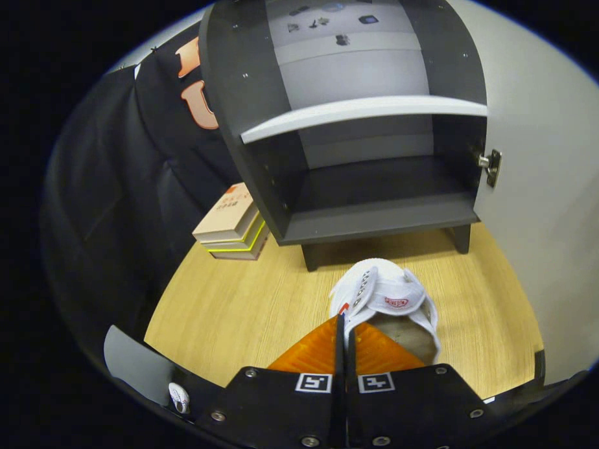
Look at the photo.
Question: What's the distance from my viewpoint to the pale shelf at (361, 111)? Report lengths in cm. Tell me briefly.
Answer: It's about 19.0 cm away.

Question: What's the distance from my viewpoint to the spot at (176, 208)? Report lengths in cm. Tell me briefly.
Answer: It's about 87.1 cm away.

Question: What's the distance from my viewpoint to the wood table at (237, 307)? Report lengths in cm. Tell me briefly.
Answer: It's about 38.2 cm away.

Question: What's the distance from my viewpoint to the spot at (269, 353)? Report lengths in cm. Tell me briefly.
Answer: It's about 28.0 cm away.

